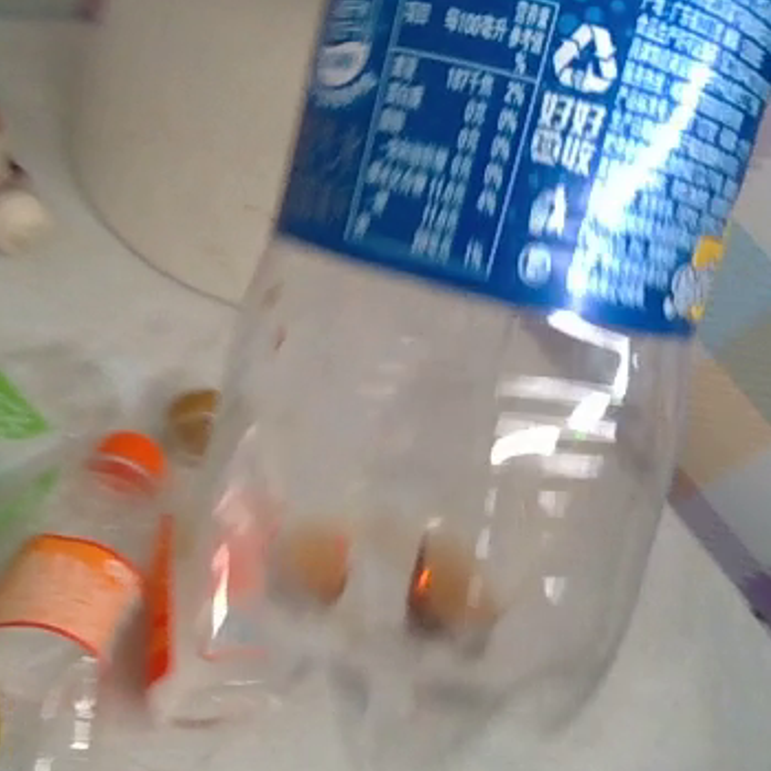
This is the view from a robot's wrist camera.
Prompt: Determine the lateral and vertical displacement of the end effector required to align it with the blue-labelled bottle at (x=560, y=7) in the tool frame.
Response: right 1.4 centimetres; up 6.6 centimetres

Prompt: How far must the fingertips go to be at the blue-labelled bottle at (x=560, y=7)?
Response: 7.5 centimetres

